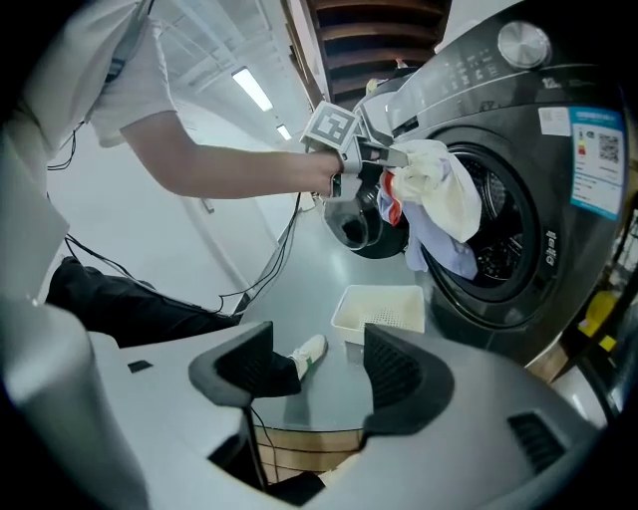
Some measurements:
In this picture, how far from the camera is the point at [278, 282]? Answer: 1.276 m
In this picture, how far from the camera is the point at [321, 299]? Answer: 0.951 m
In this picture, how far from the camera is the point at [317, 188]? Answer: 0.253 m
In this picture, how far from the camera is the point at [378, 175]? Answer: 0.275 m
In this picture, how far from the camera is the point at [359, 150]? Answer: 0.198 m
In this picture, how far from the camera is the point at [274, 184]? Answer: 0.232 m
